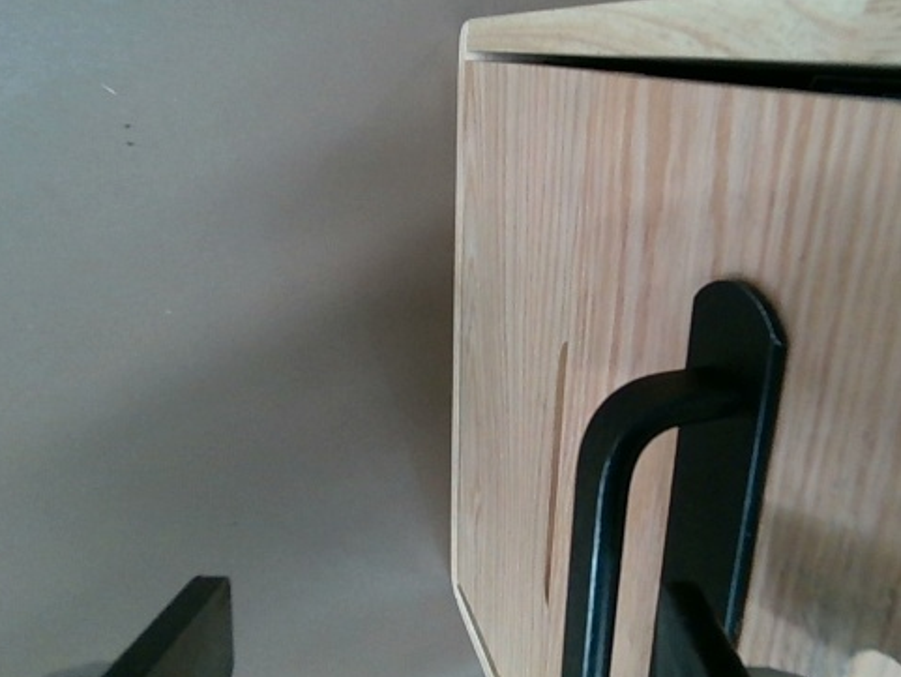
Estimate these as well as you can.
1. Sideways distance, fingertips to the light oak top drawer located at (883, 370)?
I need to move sideways to line up with the light oak top drawer located at (883, 370), and the move is 7.5 centimetres right.
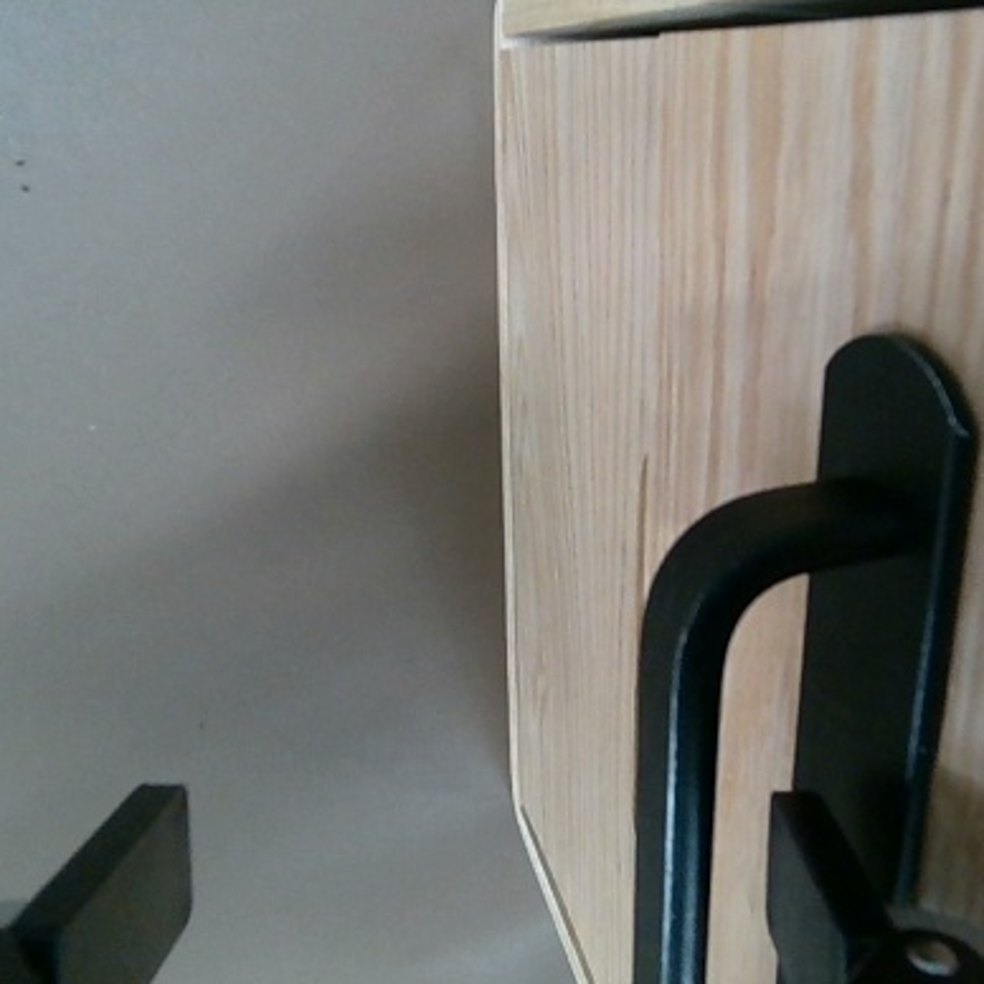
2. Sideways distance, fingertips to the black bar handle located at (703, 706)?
I need to move sideways to line up with the black bar handle located at (703, 706), and the move is 3.2 centimetres right.
